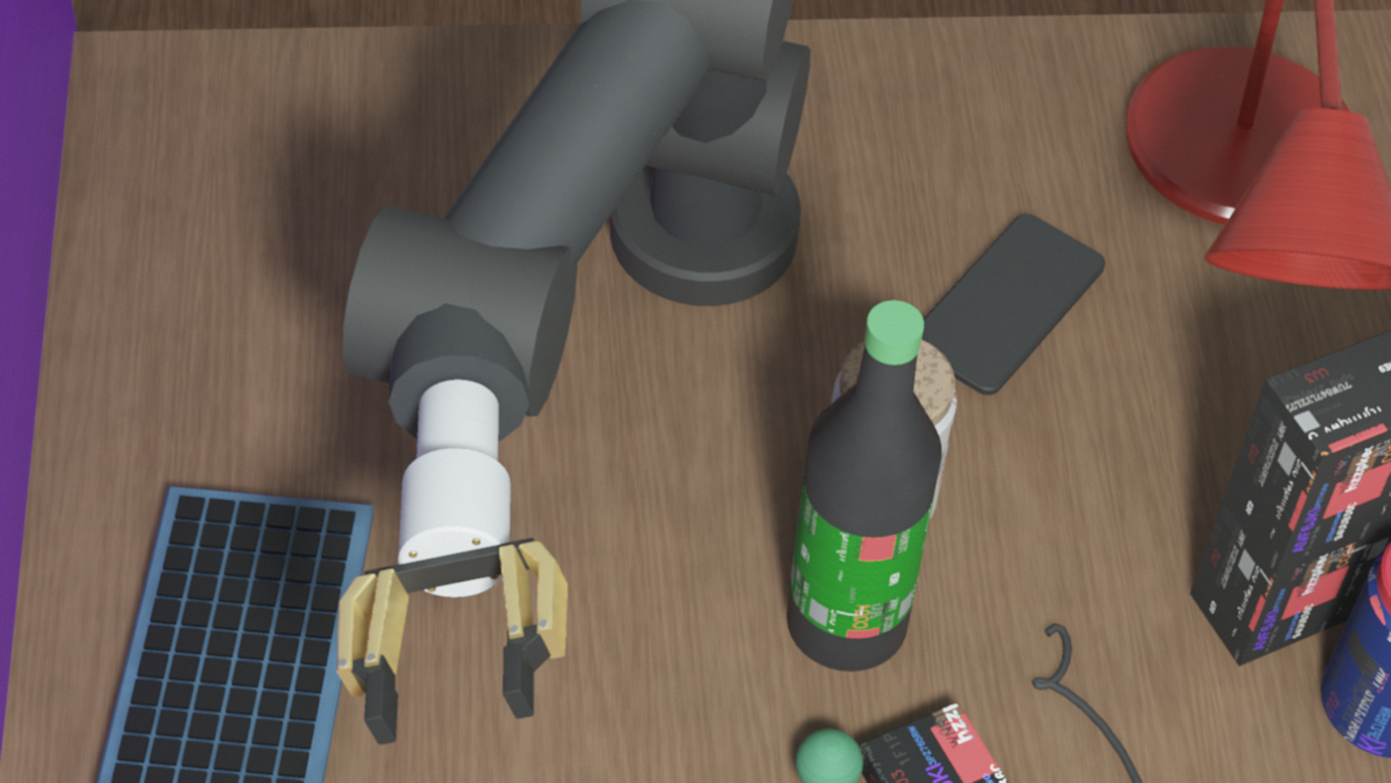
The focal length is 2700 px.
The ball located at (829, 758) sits 1.58 m from the camera.
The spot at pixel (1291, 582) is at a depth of 1.61 m.
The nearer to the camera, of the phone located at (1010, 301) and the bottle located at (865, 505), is the bottle.
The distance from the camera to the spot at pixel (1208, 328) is 1.83 m.
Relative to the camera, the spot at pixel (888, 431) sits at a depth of 1.49 m.
